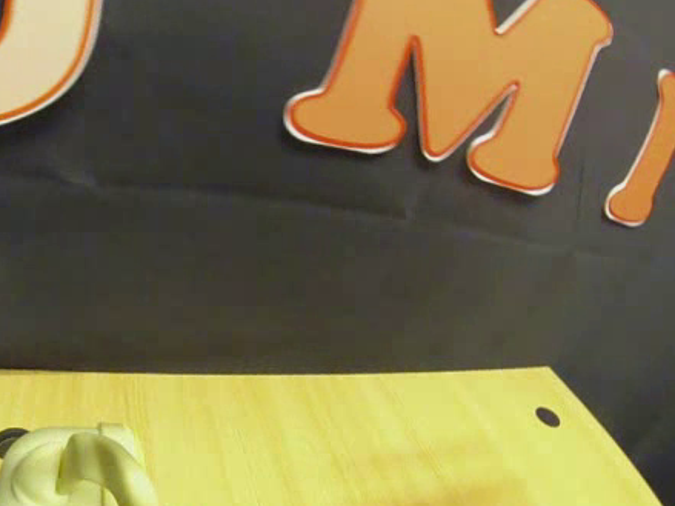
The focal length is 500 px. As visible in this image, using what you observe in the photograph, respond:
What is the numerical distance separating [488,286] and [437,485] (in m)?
0.313

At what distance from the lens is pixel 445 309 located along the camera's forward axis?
27.38 inches

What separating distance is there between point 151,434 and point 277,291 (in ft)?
0.845

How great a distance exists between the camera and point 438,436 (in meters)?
0.685

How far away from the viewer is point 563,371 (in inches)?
38.32

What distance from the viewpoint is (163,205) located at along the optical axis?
1.465 feet

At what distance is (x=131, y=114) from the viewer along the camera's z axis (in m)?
0.380

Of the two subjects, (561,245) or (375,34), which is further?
(561,245)

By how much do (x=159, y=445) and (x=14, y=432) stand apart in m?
0.185

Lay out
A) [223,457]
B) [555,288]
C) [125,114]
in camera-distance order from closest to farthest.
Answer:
1. [125,114]
2. [223,457]
3. [555,288]

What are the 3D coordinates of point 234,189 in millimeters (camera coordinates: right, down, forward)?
(-96, -70, 467)

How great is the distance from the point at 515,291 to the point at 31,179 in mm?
663

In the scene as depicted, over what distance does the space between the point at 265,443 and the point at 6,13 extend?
60.8 centimetres

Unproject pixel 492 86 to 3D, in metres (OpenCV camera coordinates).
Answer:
(0.179, -0.200, 0.486)

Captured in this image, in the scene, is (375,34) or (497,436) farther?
(497,436)

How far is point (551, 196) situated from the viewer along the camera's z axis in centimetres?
62.1

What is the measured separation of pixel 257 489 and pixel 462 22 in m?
0.611

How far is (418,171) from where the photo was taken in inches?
21.03

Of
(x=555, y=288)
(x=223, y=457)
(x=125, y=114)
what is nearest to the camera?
(x=125, y=114)

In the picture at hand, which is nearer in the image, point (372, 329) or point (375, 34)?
point (375, 34)

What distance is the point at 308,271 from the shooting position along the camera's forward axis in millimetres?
565

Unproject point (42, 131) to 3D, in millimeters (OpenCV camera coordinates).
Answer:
(-240, -130, 357)

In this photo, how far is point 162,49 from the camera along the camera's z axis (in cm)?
35.7
